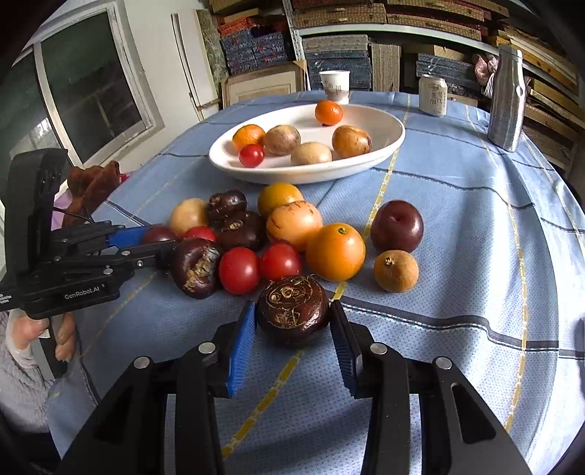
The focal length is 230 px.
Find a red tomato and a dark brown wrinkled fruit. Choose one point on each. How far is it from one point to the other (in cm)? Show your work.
Red tomato: at (238, 264), depth ~ 14.1 cm
Dark brown wrinkled fruit: at (293, 306), depth ~ 11.3 cm
Gap across the image ~ 4.0 cm
Depth gap = 14.1 - 11.3 = 2.8 cm
Straight-line distance = sqrt(gap across the image**2 + depth gap**2) = sqrt(4.0**2 + 2.8**2) = 4.9 cm
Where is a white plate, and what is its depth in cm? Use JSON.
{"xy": [384, 129], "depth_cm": 25.9}
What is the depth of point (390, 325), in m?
0.121
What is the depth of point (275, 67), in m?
1.074
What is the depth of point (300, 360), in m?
0.116
